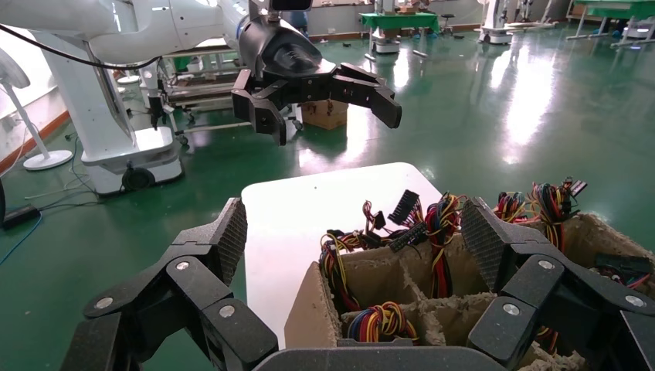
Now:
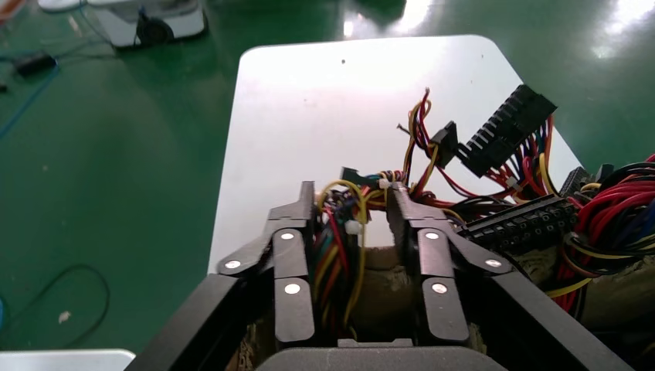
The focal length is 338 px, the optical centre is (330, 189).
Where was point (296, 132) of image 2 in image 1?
[292, 236]
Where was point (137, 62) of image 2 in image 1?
[119, 205]
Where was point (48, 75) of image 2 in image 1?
[31, 225]
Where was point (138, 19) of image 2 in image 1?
[126, 170]
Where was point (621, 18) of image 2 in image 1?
[507, 138]
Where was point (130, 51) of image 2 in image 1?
[113, 197]
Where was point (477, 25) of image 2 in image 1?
[405, 152]
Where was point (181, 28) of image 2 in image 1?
[162, 174]
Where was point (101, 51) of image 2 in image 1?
[85, 199]
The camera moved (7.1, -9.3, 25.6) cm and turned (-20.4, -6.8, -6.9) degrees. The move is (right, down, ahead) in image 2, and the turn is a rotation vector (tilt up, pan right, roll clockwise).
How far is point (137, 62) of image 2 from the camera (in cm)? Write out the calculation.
Same point in image 1: (119, 205)
Lens distortion: small
With the camera's turn undone = (119, 205) rotated by (20.4, 6.8, 6.9) degrees = (168, 61)
Shift in x = 168 - 137 = 31 px
Pixels from centre = 168 - 330 = -162 px
Depth = (focal length * move right - pixels from centre * move ahead) / shift = (338 * 7.1 - (-162) * 25.6) / 31 = (2399.8 - (-4147.2)) / 31 = 6547 / 31 = 211.2 cm
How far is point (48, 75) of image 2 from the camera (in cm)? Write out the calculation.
Same point in image 1: (31, 225)
Lens distortion: small
With the camera's turn undone = (31, 225) rotated by (20.4, 6.8, 6.9) degrees = (90, 72)
Shift in x = 90 - 48 = 42 px
Pixels from centre = 90 - 330 = -240 px
Depth = (focal length * move right - pixels from centre * move ahead) / shift = (338 * 7.1 - (-240) * 25.6) / 42 = (2399.8 - (-6144)) / 42 = 8543.8 / 42 = 203.4 cm
